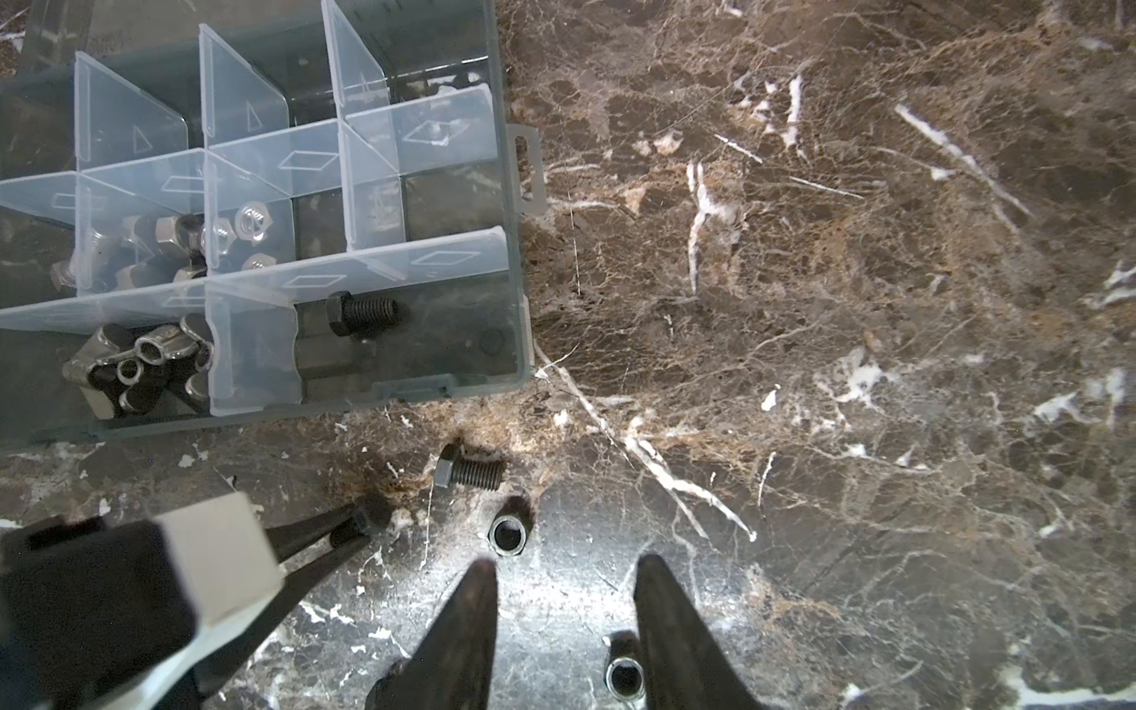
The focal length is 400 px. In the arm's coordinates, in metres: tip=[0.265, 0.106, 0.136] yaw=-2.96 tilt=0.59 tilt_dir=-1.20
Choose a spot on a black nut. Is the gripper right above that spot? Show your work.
Black nut: at (507, 533)
Spot straight below the gripper: (596, 478)
Offset right in the image ≈ -0.048 m
Offset up in the image ≈ -0.028 m
Image right, in the arm's axes = (cos(yaw), sin(yaw)) = (cos(-2.96), sin(-2.96)) = (-0.984, -0.181)
Image up, in the arm's axes = (-sin(yaw), cos(yaw)) = (0.181, -0.984)
Move = offset right × image right + offset up × image up = -0.048 × (-0.984, -0.181) + (-0.028) × (0.181, -0.984) = (0.042, 0.036) m
Target = tip + move = (0.265, 0.106) + (0.042, 0.036) = (0.307, 0.142) m
Distance to move = √(0.042² + 0.036²) = 0.055 m
Lined up (within 0.02 m)? 0.055 ≥ 0.02, so no
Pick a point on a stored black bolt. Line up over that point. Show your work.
Stored black bolt: at (363, 313)
Spot straight below the gripper: (596, 478)
Offset right in the image ≈ -0.130 m
Offset up in the image ≈ 0.084 m
Image right, in the arm's axes = (cos(yaw), sin(yaw)) = (cos(-2.96), sin(-2.96)) = (-0.984, -0.181)
Image up, in the arm's axes = (-sin(yaw), cos(yaw)) = (0.181, -0.984)
Move = offset right × image right + offset up × image up = -0.130 × (-0.984, -0.181) + 0.084 × (0.181, -0.984) = (0.143, -0.059) m
Target = tip + move = (0.265, 0.106) + (0.143, -0.059) = (0.408, 0.047) m
Distance to move = √(0.143² + (-0.059)²) = 0.155 m
Lined up before the move (within 0.02 m)? 0.155 ≥ 0.02, so no
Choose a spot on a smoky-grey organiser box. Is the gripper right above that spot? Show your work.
Smoky-grey organiser box: at (514, 291)
Spot straight below the gripper: (596, 478)
Offset right in the image ≈ -0.035 m
Offset up in the image ≈ 0.086 m
Image right, in the arm's axes = (cos(yaw), sin(yaw)) = (cos(-2.96), sin(-2.96)) = (-0.984, -0.181)
Image up, in the arm's axes = (-sin(yaw), cos(yaw)) = (0.181, -0.984)
Move = offset right × image right + offset up × image up = -0.035 × (-0.984, -0.181) + 0.086 × (0.181, -0.984) = (0.050, -0.078) m
Target = tip + move = (0.265, 0.106) + (0.050, -0.078) = (0.315, 0.028) m
Distance to move = √(0.050² + (-0.078)²) = 0.093 m
Lined up (within 0.02 m)? 0.093 ≥ 0.02, so no
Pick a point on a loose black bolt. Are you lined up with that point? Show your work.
Loose black bolt: at (470, 474)
Spot straight below the gripper: (596, 478)
Offset right in the image ≈ -0.067 m
Offset up in the image ≈ 0.002 m
Image right, in the arm's axes = (cos(yaw), sin(yaw)) = (cos(-2.96), sin(-2.96)) = (-0.984, -0.181)
Image up, in the arm's axes = (-sin(yaw), cos(yaw)) = (0.181, -0.984)
Move = offset right × image right + offset up × image up = -0.067 × (-0.984, -0.181) + 0.002 × (0.181, -0.984) = (0.066, 0.010) m
Target = tip + move = (0.265, 0.106) + (0.066, 0.010) = (0.331, 0.116) m
Distance to move = √(0.066² + 0.010²) = 0.067 m
Lined up (within 0.02 m)? 0.067 ≥ 0.02, so no
